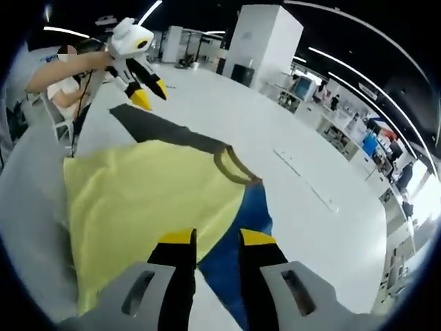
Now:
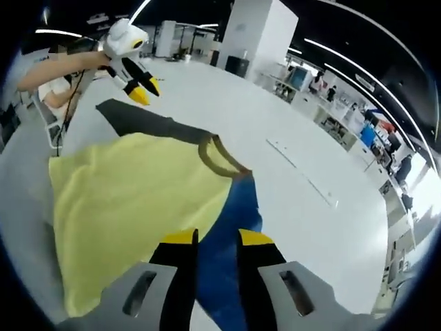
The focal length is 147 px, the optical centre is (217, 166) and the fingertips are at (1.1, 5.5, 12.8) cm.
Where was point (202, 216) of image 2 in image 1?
[218, 220]
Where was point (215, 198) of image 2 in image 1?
[230, 203]
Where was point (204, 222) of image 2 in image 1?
[220, 226]
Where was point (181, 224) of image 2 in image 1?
[200, 227]
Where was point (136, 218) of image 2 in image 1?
[157, 220]
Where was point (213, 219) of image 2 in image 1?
[228, 223]
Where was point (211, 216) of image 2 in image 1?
[226, 221]
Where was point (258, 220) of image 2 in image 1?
[268, 226]
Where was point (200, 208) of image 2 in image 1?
[217, 213]
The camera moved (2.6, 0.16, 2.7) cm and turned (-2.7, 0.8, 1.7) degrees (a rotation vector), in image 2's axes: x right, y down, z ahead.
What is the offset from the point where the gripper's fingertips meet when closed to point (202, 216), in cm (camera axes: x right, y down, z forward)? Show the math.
Match in image 1: (218, 220)
Lens distortion: too large to triangulate
Depth ≈ 21.1 cm
Right of the camera ≈ -2.3 cm
Down from the camera ≈ 7.5 cm
From the fingertips = (right, down, depth) − fingertips = (-2.3, 7.5, 21.1) − (1.1, 5.5, 12.8) = (-3.4, 2.0, 8.3) cm
Between the fingers? no
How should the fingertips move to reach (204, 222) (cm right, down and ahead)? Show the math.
Match in image 1: (220, 226)
Lens distortion: too large to triangulate
Depth ≈ 20.7 cm
Right of the camera ≈ -1.9 cm
Down from the camera ≈ 8.4 cm
From the fingertips = (right, down, depth) − fingertips = (-1.9, 8.4, 20.7) − (1.1, 5.5, 12.8) = (-3.0, 2.9, 7.9) cm
Between the fingers? no
